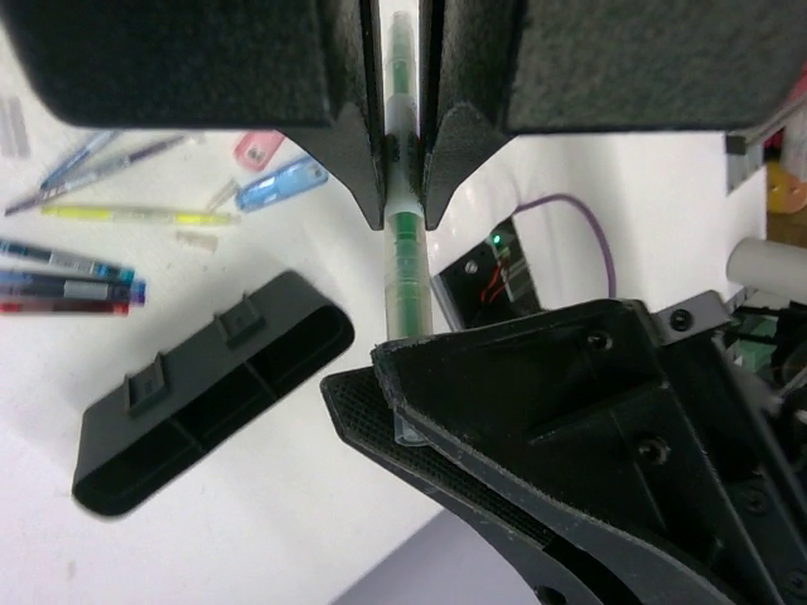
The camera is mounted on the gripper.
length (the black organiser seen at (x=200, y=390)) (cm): 22.7
